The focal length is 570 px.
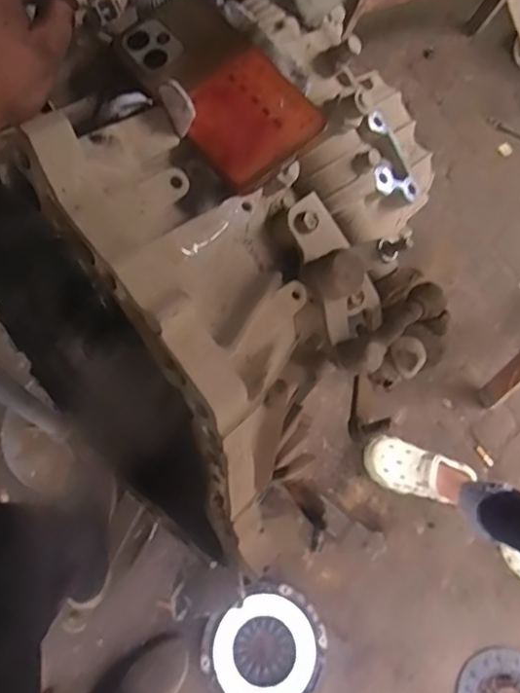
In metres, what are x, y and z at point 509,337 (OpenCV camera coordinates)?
(0.629, -0.026, 1.476)

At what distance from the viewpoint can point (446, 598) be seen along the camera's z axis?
131.1cm

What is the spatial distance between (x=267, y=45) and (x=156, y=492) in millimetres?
448

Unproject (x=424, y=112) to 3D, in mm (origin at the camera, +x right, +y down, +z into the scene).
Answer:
(469, -671, 1620)

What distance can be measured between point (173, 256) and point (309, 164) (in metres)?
0.150

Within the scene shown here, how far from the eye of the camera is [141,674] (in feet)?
3.905

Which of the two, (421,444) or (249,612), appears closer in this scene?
(249,612)

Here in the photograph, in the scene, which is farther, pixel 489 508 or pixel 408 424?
pixel 408 424

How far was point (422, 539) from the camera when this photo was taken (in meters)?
1.342

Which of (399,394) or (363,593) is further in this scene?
(399,394)

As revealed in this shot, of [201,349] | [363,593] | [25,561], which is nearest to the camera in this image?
[201,349]

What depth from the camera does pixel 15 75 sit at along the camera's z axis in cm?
35.6

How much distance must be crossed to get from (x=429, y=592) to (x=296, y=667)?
33.1 cm

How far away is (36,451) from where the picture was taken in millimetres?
1335

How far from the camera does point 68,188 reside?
282mm

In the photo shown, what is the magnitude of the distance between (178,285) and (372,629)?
3.939ft

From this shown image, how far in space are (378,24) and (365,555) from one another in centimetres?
142.7

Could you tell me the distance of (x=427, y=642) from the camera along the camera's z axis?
4.221 ft

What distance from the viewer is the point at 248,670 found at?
4.100 feet

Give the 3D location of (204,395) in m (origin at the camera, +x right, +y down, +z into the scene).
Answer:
(-0.029, 0.025, 0.294)

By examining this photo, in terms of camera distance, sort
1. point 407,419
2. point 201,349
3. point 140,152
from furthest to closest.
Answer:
point 407,419 → point 140,152 → point 201,349

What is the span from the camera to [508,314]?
1493mm

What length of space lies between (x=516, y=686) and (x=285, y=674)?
1.569 feet
